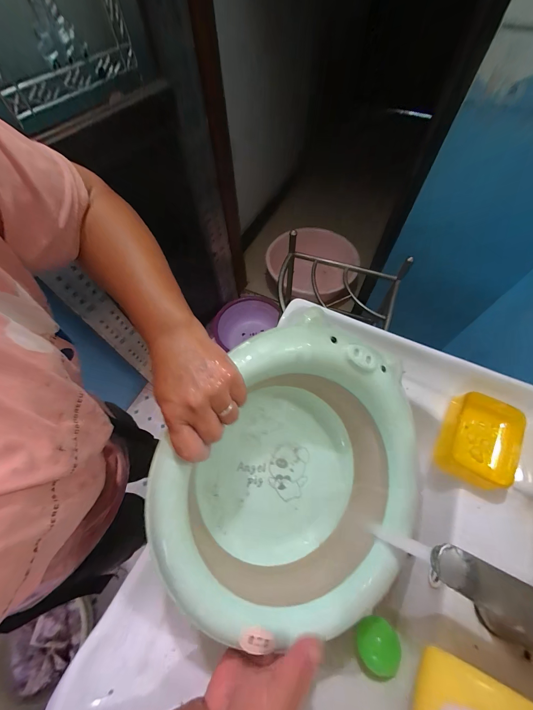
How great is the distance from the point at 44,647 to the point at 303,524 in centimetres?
110.8

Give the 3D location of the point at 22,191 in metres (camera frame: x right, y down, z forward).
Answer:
(-0.198, -0.133, 0.219)

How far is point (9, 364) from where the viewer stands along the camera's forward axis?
0.658 ft

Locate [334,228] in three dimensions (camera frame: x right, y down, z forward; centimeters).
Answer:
(37.0, -69.2, 147.8)

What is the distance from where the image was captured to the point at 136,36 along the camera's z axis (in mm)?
603

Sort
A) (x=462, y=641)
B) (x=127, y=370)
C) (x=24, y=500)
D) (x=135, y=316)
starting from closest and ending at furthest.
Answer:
(x=24, y=500) → (x=135, y=316) → (x=462, y=641) → (x=127, y=370)

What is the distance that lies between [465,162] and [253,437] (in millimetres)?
751

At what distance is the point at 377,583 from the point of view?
30.2 cm

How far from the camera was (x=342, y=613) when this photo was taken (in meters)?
0.28

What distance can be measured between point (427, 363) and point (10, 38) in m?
0.90

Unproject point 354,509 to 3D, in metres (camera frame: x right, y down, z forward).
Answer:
(0.123, 0.216, 0.377)

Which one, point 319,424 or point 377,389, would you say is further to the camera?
point 319,424

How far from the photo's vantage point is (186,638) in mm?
314

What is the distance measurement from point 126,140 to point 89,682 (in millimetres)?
1250

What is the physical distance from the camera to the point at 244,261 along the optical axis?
5.725 ft

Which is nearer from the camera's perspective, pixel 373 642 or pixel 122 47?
pixel 373 642

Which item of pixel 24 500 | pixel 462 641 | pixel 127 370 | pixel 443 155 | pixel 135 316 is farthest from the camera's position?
pixel 127 370

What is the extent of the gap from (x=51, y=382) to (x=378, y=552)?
393mm

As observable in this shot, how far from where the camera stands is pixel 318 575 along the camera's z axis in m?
0.32

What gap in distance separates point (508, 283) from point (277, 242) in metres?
1.10

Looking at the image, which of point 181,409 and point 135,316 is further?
point 135,316

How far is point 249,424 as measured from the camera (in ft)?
1.21

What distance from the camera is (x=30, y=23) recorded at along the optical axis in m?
0.47
